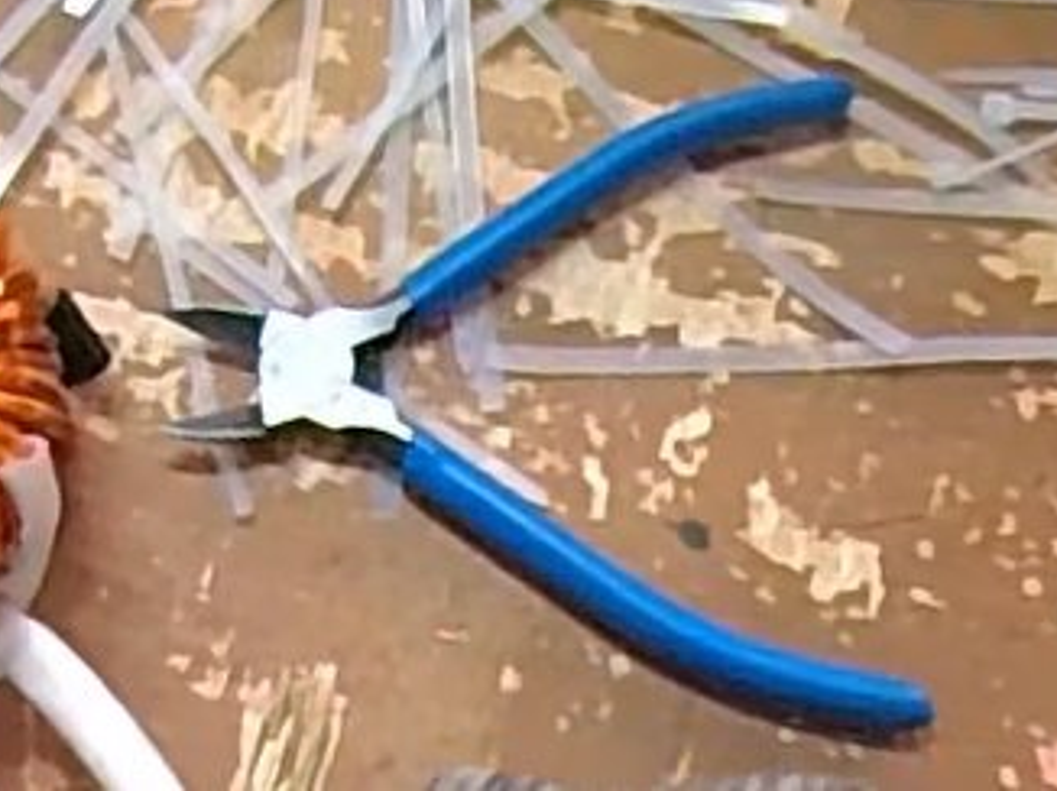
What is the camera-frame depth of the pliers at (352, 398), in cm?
35.9
